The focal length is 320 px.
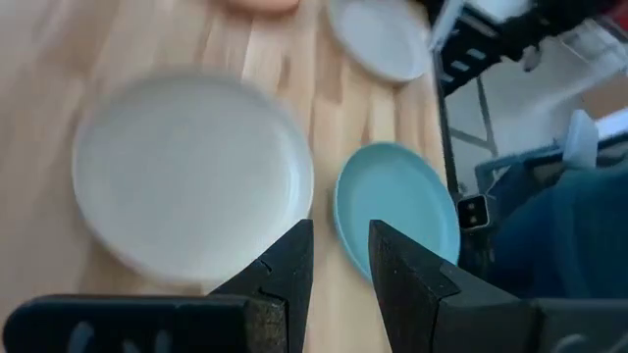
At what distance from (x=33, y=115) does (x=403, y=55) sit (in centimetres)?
49.2

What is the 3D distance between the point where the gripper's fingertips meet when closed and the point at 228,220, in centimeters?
21.2

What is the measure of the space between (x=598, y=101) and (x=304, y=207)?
12.178ft

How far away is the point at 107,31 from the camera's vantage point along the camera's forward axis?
30.7 centimetres

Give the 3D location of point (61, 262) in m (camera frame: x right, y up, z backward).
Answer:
(-0.187, -0.061, -0.231)

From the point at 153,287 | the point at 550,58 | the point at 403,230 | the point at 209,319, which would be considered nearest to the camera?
the point at 209,319

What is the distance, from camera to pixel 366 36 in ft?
1.636

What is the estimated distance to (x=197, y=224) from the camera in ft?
0.936

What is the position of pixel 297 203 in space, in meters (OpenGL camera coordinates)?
(-0.018, -0.024, -0.321)

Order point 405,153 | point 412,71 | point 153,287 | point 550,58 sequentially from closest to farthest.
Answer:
1. point 153,287
2. point 405,153
3. point 412,71
4. point 550,58

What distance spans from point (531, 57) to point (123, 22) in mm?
825

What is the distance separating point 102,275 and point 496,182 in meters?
1.224

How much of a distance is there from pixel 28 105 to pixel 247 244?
0.698 feet

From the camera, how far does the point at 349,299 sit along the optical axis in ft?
1.080

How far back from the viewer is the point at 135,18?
1.071ft

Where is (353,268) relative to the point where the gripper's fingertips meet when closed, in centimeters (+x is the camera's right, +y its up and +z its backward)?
(3.1, -7.7, -23.5)

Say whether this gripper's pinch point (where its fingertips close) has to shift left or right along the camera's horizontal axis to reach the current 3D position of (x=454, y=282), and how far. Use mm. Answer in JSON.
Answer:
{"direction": "right", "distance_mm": 18}

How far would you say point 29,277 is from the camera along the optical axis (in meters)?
0.221

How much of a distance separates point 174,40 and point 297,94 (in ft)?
0.483

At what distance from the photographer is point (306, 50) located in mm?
426

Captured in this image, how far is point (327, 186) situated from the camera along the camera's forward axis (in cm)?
36.5

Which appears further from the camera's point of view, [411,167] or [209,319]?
[411,167]

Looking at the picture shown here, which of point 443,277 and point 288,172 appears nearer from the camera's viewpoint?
point 443,277

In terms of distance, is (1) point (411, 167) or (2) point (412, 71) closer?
(1) point (411, 167)

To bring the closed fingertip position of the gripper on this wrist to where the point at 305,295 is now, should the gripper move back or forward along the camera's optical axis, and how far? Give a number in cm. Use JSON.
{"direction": "back", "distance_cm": 2.6}

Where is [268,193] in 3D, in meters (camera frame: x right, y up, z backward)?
(-0.049, -0.015, -0.328)

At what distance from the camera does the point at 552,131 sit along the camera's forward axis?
8.001 feet
